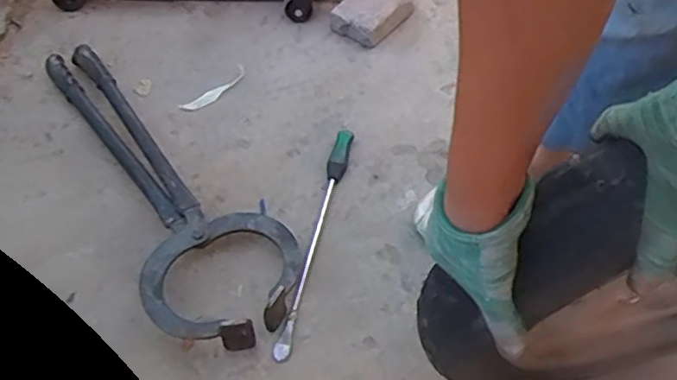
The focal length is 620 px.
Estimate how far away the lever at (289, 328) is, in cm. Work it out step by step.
Edge pixels: (347, 130), (278, 362)
Physical span ≈ 35.1 cm
Span in pixels = sqrt((347 - 278)^2 + (362 - 130)^2) = 242 px
Distance from the camera = focal length * physical span / span in pixels = 620 * 35.1 / 242 = 89.9 cm
